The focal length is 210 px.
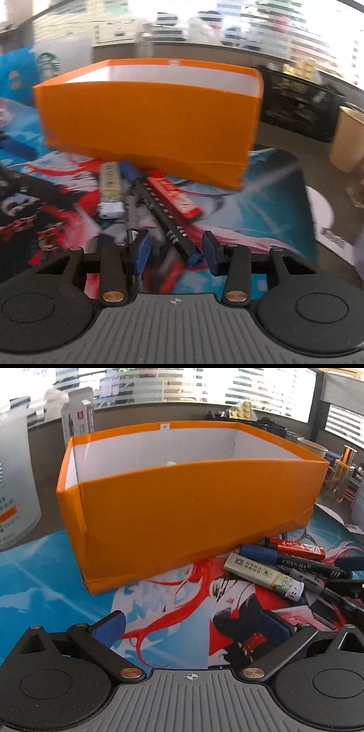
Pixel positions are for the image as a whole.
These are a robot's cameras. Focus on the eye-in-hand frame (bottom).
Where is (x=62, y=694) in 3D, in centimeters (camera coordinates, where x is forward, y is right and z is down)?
(4.2, -3.6, 4.1)

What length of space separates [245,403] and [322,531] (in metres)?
0.39

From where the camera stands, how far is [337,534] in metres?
0.26

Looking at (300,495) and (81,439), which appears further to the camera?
(81,439)

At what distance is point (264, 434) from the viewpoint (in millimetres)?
284

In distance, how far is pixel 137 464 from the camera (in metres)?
0.31

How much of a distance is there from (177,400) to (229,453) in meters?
0.19

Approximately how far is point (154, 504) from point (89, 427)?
0.31 m

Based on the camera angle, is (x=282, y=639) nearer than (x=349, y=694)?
No

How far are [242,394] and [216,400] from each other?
79mm

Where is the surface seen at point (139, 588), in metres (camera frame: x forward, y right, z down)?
(0.184, -0.038, 0.034)

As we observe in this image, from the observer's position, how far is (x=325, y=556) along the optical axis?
0.728 feet

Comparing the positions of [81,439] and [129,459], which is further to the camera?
[129,459]

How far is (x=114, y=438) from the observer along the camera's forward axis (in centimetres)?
26.0

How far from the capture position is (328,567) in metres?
0.19

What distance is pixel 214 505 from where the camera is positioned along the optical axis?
16.4 centimetres

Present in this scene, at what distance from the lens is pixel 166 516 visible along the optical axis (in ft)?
0.50
